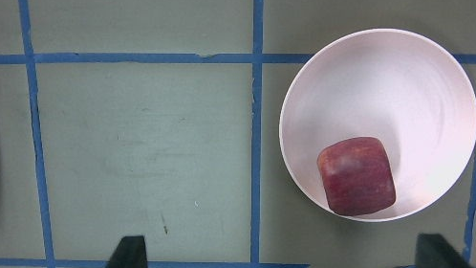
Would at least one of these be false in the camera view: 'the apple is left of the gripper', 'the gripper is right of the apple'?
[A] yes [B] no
[A]
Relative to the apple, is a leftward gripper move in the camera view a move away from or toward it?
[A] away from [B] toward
[A]
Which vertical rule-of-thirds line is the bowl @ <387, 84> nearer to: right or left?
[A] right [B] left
[A]
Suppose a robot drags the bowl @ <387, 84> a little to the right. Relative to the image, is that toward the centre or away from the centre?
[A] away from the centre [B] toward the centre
[A]
